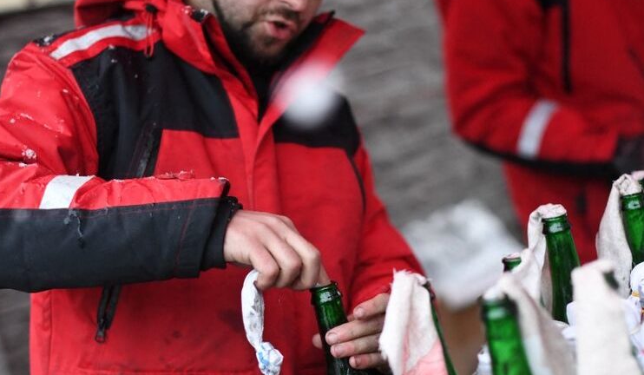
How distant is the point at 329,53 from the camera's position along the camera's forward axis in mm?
2087

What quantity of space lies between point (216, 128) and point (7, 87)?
1.26 feet

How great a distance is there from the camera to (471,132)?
119 inches

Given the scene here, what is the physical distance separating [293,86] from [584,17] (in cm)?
121

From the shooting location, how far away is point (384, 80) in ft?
14.8

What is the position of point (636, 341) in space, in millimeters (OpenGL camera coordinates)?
(420, -206, -1300)

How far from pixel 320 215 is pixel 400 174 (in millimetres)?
2587

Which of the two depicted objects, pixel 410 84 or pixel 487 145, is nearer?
pixel 487 145

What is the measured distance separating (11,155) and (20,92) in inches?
6.7

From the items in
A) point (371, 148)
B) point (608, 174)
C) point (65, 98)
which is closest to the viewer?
point (65, 98)

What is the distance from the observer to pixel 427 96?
15.4 ft

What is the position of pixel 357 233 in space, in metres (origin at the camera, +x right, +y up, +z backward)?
(0.07, -0.10, -2.05)

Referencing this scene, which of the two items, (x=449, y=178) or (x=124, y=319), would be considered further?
(x=449, y=178)

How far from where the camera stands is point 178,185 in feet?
4.87

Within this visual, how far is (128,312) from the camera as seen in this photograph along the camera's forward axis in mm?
1775

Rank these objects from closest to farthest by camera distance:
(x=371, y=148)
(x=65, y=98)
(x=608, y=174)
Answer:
(x=65, y=98)
(x=608, y=174)
(x=371, y=148)

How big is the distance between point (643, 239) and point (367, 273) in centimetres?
61

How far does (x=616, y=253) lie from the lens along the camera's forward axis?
164 cm

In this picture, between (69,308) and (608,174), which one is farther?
(608,174)

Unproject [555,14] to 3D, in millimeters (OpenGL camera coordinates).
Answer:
(686, 510, -2874)

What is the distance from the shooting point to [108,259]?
58.3 inches

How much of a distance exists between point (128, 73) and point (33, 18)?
149cm

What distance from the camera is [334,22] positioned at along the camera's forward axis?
84.5 inches
